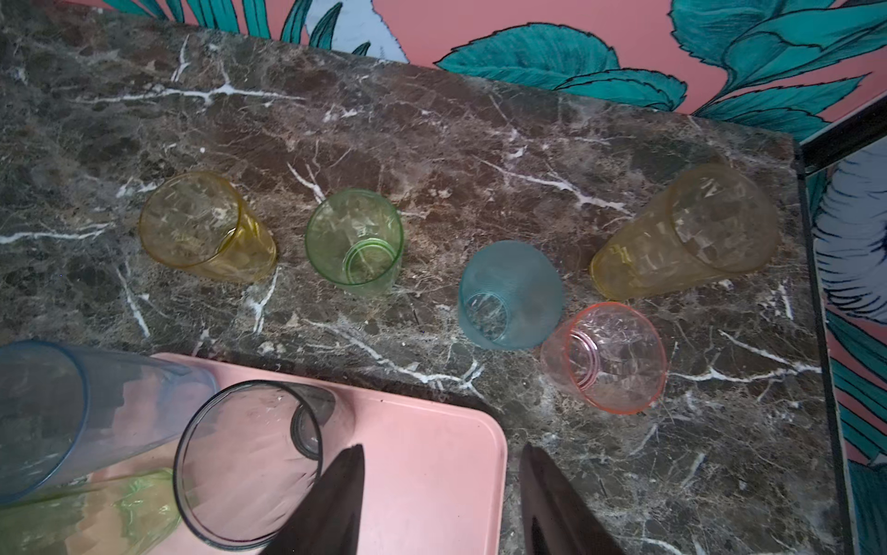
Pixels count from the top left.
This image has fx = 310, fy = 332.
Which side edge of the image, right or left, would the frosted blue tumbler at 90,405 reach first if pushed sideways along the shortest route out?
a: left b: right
a
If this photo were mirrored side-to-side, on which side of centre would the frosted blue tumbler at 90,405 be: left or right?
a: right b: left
a
